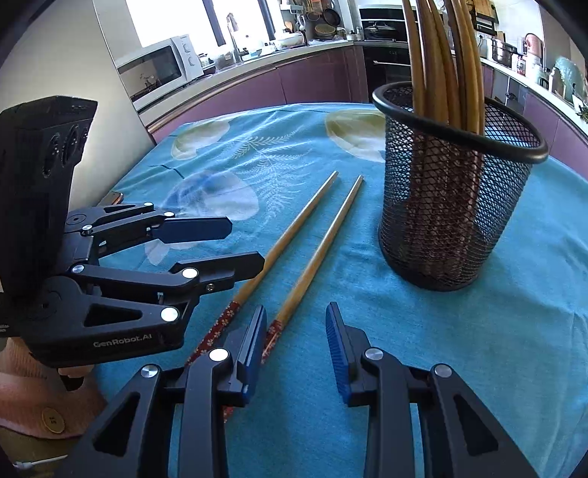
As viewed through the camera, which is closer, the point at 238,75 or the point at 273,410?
the point at 273,410

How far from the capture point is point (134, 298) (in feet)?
0.284

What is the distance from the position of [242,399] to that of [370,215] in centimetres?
14.9

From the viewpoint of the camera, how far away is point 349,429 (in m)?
0.083

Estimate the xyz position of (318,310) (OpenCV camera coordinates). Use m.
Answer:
(0.014, 0.041, 0.131)

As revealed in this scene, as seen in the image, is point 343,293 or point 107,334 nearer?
point 107,334

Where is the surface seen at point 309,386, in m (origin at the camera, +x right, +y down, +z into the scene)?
(0.008, 0.076, 0.103)

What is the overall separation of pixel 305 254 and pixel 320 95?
156.8cm

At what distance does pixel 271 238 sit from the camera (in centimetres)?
17.6

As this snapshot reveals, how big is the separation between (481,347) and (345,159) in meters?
0.204

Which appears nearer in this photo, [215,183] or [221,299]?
[221,299]

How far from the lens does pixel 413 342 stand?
0.105 m

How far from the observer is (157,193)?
10.94 inches

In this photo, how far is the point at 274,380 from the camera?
10.8 cm

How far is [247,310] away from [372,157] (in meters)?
0.187

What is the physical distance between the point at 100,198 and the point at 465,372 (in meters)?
0.619

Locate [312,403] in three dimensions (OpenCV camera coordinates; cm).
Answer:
(0.9, 8.3, 9.6)

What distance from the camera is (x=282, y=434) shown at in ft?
0.285

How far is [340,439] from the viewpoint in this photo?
8.0 centimetres

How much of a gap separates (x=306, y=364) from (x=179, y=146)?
42.6 centimetres

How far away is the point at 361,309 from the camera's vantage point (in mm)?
126

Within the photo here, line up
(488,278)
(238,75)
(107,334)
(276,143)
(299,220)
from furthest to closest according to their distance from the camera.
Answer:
(238,75), (276,143), (299,220), (488,278), (107,334)

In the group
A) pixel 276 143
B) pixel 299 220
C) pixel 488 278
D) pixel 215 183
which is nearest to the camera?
pixel 488 278
